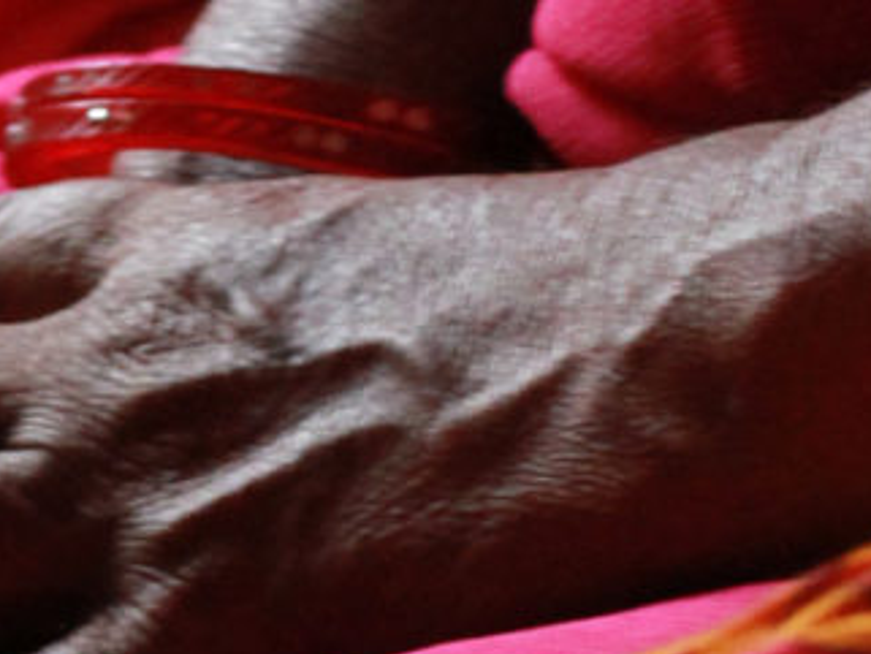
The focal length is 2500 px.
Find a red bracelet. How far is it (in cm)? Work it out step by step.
Position in the image: (223, 120)
Edges: (12, 115), (473, 131)
Size in pixels = sqrt((473 - 12)^2 + (131 - 115)^2) = 461 px
Real size ≈ 6.2 cm
Distance from the camera = focal length * real size / size in pixels = 2500 * 6.2 / 461 = 33.6 cm
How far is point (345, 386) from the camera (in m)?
0.294
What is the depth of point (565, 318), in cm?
28.8
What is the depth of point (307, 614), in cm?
28.4
